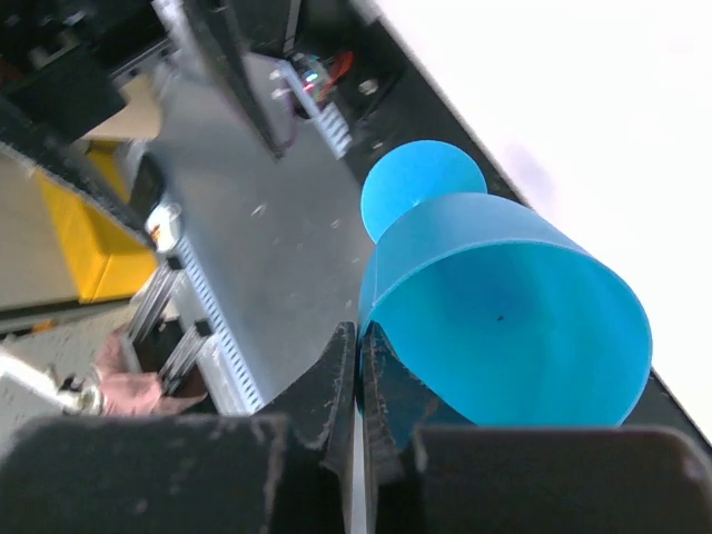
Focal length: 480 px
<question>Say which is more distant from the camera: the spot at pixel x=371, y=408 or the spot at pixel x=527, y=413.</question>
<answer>The spot at pixel x=527, y=413.</answer>
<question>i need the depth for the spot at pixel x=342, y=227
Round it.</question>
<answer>21 inches.</answer>
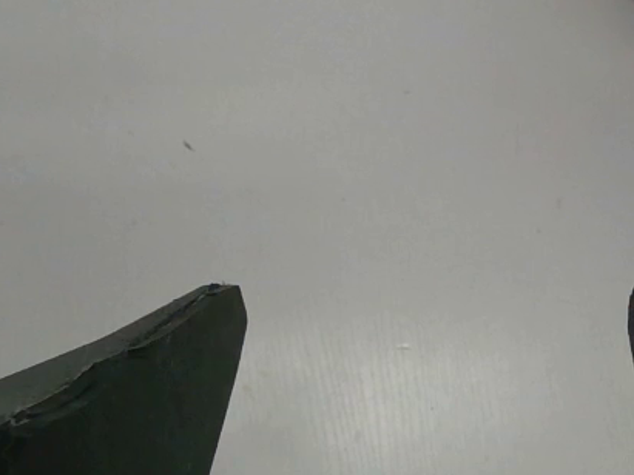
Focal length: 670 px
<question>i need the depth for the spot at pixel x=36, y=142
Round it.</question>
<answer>15 inches.</answer>
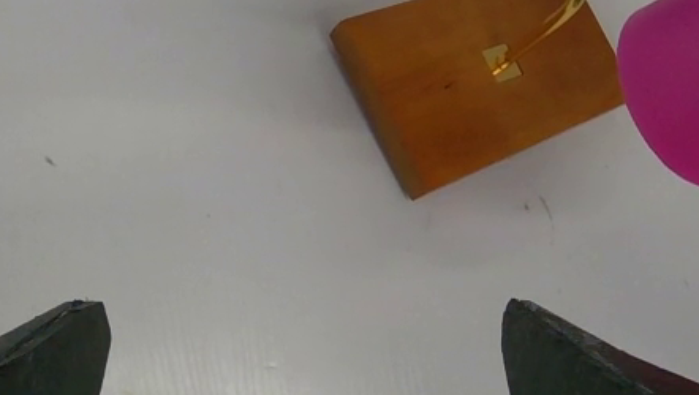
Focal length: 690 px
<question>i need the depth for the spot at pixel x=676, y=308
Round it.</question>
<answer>19 inches.</answer>
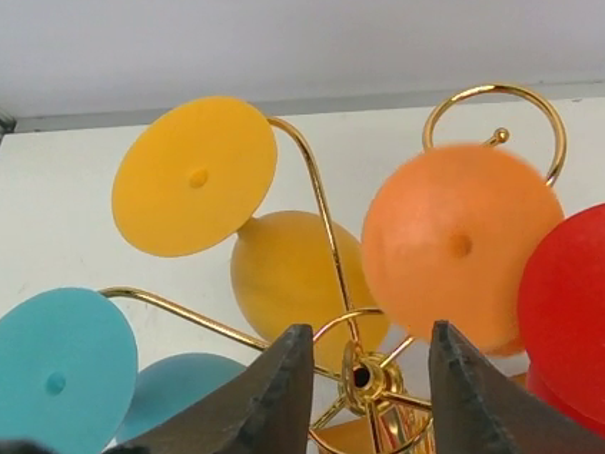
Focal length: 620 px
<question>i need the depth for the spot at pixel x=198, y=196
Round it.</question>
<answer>10 inches.</answer>
